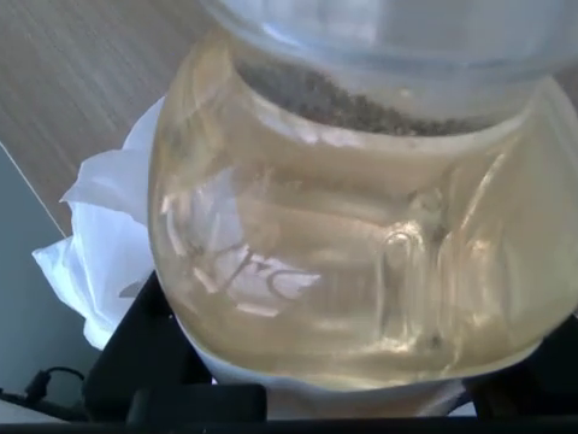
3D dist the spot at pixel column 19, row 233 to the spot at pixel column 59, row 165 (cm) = 71.8
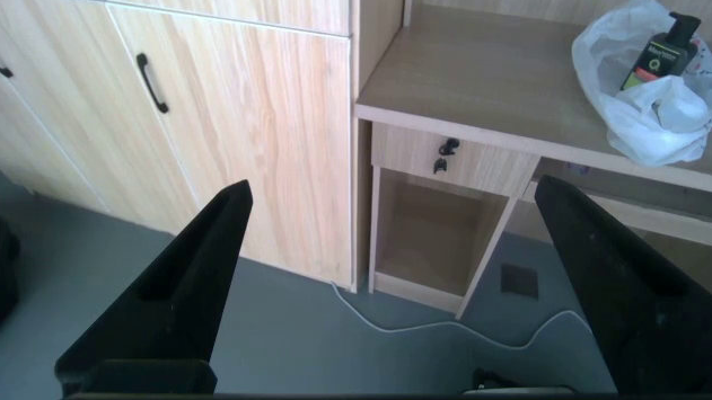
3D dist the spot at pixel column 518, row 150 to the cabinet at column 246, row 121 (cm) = 46.5
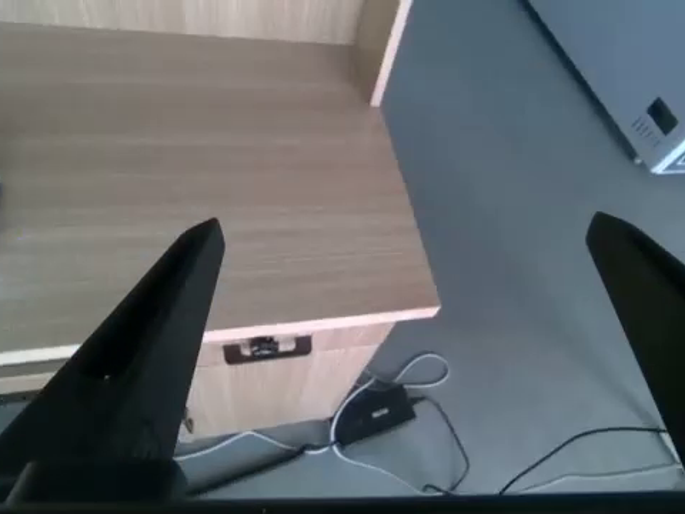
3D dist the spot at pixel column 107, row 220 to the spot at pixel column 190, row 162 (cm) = 11.7
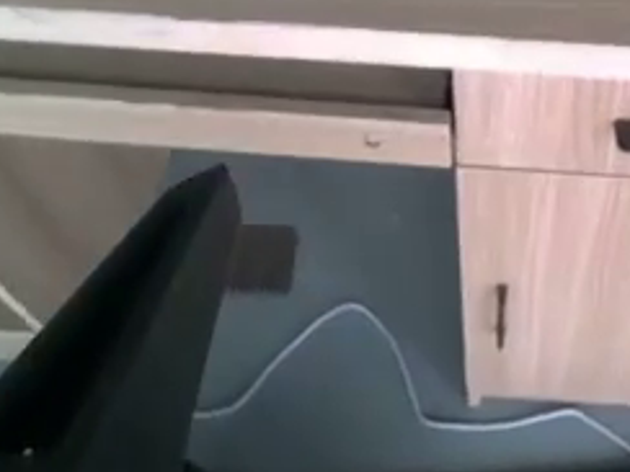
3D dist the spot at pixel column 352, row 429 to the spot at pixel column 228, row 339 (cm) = 19.2
